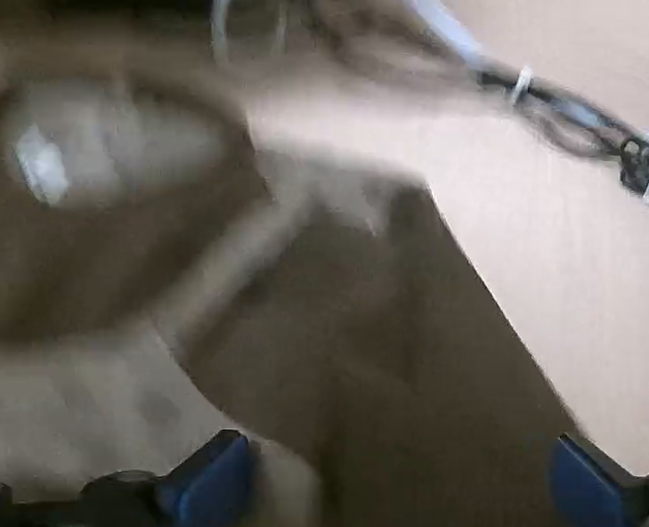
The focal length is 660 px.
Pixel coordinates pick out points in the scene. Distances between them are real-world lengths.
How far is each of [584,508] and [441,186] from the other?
0.218 metres

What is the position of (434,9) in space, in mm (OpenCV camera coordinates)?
(61, -148, 363)

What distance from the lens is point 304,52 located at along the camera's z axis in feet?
1.244

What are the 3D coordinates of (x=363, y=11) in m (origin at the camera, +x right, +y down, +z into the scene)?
(0.020, -0.144, 0.361)

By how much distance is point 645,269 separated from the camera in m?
0.294

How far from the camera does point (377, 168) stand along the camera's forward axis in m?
0.309

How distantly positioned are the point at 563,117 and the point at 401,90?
0.094 m

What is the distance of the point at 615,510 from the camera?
98 millimetres

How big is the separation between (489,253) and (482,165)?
0.069 metres

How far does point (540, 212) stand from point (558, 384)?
0.106m

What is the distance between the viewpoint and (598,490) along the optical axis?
0.106 meters

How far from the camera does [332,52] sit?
38.4cm

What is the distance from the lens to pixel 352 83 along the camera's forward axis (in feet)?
1.208

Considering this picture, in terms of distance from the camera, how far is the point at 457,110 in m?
0.362

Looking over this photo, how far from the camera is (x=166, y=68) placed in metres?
0.349

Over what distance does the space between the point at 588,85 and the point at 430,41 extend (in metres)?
0.098

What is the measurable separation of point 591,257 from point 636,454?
108 millimetres

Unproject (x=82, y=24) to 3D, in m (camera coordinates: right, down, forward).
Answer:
(-0.147, -0.142, 0.363)
